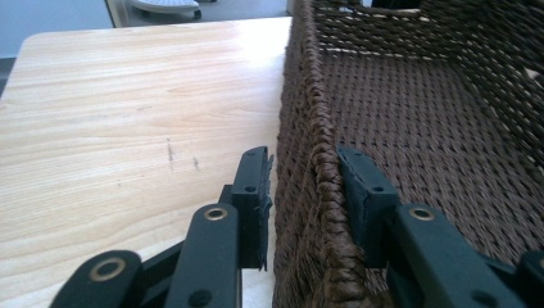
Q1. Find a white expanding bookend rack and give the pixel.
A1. No white expanding bookend rack in view, so I can't say.

Q2. how far is the dark brown woven wicker basket near 411,121 from point 471,225 in real life
[cm] Round it.
A2. About 12 centimetres

